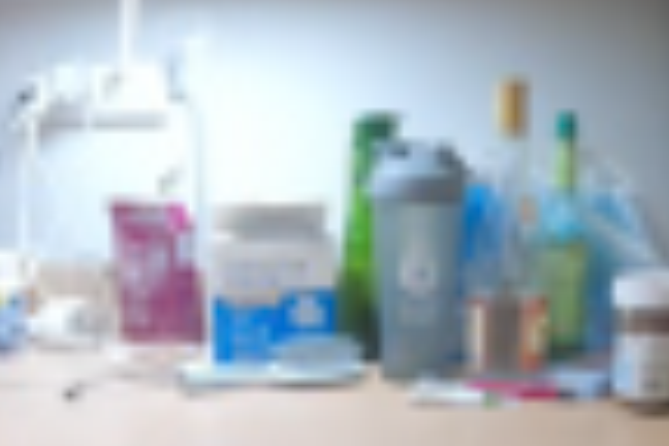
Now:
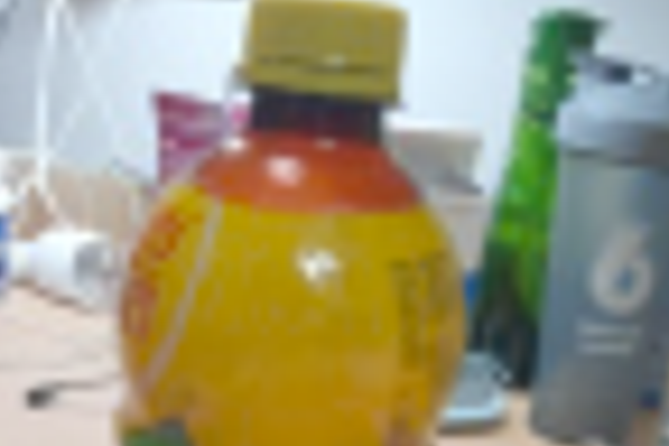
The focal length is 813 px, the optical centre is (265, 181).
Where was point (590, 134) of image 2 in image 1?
[386, 189]
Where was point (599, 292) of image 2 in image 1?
[405, 284]
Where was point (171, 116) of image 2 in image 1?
[122, 215]
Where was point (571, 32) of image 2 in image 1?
[373, 128]
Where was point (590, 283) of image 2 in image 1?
[399, 279]
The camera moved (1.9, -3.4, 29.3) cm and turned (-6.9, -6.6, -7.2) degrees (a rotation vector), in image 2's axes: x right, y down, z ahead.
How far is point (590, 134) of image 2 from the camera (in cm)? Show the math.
Match in image 1: (386, 189)
Lens distortion: too large to triangulate
Depth ≈ 41.8 cm
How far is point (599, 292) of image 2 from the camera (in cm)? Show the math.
Match in image 1: (405, 284)
Lens distortion: too large to triangulate
Depth ≈ 41.9 cm
